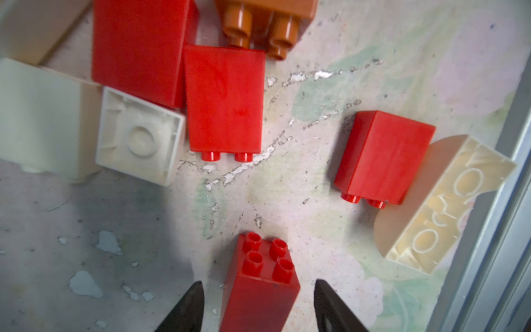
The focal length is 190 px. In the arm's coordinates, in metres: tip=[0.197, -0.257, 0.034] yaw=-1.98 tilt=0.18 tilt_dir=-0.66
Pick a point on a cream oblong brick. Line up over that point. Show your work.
Cream oblong brick: pixel (463, 170)
Going straight down, the gripper lands at: (257, 288)
Error right in the picture ~ 0.098 m
Error up in the picture ~ 0.055 m
Picture right, in the arm's axes = (cos(yaw), sin(yaw)) = (cos(-1.98), sin(-1.98)) = (-0.398, -0.917)
Picture up, in the arm's axes = (-sin(yaw), cos(yaw)) = (0.917, -0.398)
Move = error right * picture right + error up * picture up = 0.098 * (-0.398, -0.917) + 0.055 * (0.917, -0.398) = (0.011, -0.112) m
Target = tip + move = (0.197, -0.257) + (0.011, -0.112) = (0.208, -0.369) m
Length of the move = sqrt(0.011**2 + (-0.112)**2) = 0.113 m
Lined up already (within 0.02 m)? 0.113 >= 0.02, so no
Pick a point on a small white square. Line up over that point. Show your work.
Small white square: pixel (142, 132)
Going straight down, the gripper lands at: (257, 288)
Error right in the picture ~ -0.052 m
Error up in the picture ~ 0.071 m
Picture right, in the arm's axes = (cos(yaw), sin(yaw)) = (cos(-1.98), sin(-1.98)) = (-0.398, -0.917)
Picture up, in the arm's axes = (-sin(yaw), cos(yaw)) = (0.917, -0.398)
Move = error right * picture right + error up * picture up = -0.052 * (-0.398, -0.917) + 0.071 * (0.917, -0.398) = (0.086, 0.019) m
Target = tip + move = (0.197, -0.257) + (0.086, 0.019) = (0.283, -0.238) m
Length of the move = sqrt(0.086**2 + 0.019**2) = 0.088 m
Lined up already (within 0.02 m)? 0.088 >= 0.02, so no
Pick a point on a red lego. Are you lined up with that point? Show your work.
Red lego: pixel (390, 140)
Going straight down, the gripper lands at: (257, 288)
Error right in the picture ~ 0.064 m
Error up in the picture ~ 0.067 m
Picture right, in the arm's axes = (cos(yaw), sin(yaw)) = (cos(-1.98), sin(-1.98)) = (-0.398, -0.917)
Picture up, in the arm's axes = (-sin(yaw), cos(yaw)) = (0.917, -0.398)
Move = error right * picture right + error up * picture up = 0.064 * (-0.398, -0.917) + 0.067 * (0.917, -0.398) = (0.036, -0.085) m
Target = tip + move = (0.197, -0.257) + (0.036, -0.085) = (0.233, -0.342) m
Length of the move = sqrt(0.036**2 + (-0.085)**2) = 0.092 m
Lined up (within 0.02 m)? 0.092 >= 0.02, so no
